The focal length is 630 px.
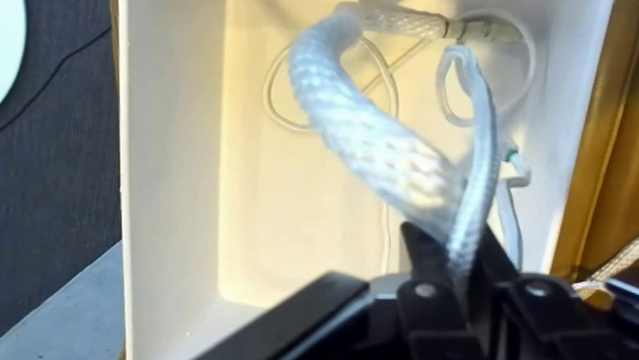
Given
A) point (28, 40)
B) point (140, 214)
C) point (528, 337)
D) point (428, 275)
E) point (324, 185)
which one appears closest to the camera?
point (528, 337)

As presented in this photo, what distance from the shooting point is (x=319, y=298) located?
0.123 m

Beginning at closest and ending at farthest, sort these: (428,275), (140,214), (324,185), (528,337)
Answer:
(528,337), (428,275), (140,214), (324,185)

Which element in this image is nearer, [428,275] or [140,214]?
[428,275]

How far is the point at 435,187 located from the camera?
16.1cm

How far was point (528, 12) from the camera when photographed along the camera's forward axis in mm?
494

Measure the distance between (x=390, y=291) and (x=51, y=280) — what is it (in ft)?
5.314

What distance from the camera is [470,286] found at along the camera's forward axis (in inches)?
5.85

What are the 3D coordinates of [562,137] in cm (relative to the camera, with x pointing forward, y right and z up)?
(39.0, 15.3, 2.7)

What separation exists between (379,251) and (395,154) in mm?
420

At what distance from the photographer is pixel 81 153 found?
1.452 m

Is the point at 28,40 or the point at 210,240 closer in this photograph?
the point at 210,240

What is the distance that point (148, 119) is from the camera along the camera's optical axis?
1.492ft

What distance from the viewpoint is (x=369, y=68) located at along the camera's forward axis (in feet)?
1.753

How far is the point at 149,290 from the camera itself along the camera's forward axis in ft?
1.617

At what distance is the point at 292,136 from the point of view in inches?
22.29

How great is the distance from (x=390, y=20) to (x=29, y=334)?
0.723 meters

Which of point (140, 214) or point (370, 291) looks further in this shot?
point (140, 214)

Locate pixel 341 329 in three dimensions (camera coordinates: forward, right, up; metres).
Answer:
(0.116, 0.004, -0.028)

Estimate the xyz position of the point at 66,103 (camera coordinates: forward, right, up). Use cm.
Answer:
(141.7, -56.0, 16.8)

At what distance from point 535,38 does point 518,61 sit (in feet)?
0.073

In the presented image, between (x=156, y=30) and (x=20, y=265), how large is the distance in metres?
1.326

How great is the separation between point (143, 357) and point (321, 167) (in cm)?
22.0
